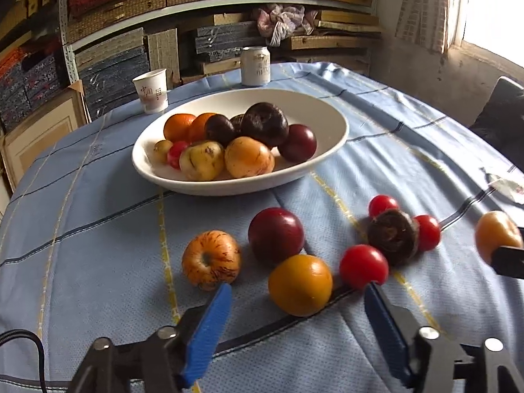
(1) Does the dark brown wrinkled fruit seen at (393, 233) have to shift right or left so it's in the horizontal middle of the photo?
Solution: left
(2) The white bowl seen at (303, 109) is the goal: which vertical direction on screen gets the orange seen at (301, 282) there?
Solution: up
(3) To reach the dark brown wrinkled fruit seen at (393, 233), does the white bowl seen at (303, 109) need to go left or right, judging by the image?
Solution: right
